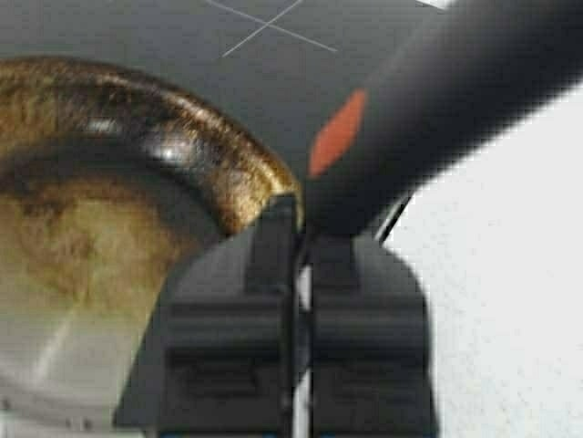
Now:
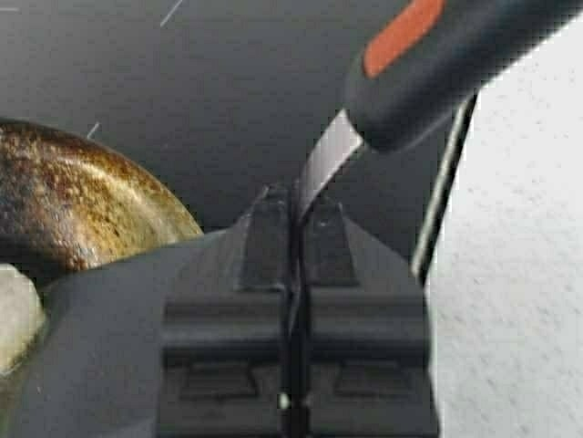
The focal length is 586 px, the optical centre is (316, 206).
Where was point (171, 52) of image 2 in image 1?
[222, 86]
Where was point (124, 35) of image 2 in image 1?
[189, 61]
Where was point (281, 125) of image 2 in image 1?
[291, 159]
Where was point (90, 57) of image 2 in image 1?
[162, 68]
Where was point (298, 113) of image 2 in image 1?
[303, 155]
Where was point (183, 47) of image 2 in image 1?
[231, 85]
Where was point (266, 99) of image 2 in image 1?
[283, 139]
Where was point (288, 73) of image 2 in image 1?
[301, 128]
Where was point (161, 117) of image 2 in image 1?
hidden
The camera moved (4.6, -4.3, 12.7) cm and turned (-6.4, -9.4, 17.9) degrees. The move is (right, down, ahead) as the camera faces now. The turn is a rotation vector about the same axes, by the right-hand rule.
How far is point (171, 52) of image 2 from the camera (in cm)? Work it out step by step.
In image 1: (222, 86)
Lens distortion: small
Corrected for the turn = (222, 86) rotated by (6.4, 9.4, -17.9) degrees = (274, 40)
Parallax in x = 274 − 171 = 103 px
Pixels from centre = 274 − 316 = -42 px
Depth = (focal length × move right − pixels from centre × move ahead) / parallax = (586 × 4.6 − (-42) × 12.7) / 103 = (2695.6 − (-533.4)) / 103 = 3229 / 103 = 31.3 cm
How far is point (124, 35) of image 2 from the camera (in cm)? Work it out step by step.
In image 1: (189, 61)
Lens distortion: small
Corrected for the turn = (189, 61) rotated by (6.4, 9.4, -17.9) degrees = (235, 27)
Parallax in x = 235 − 124 = 111 px
Pixels from centre = 235 − 316 = -81 px
Depth = (focal length × move right − pixels from centre × move ahead) / parallax = (586 × 4.6 − (-81) × 12.7) / 111 = (2695.6 − (-1028.7)) / 111 = 3724.3 / 111 = 33.6 cm
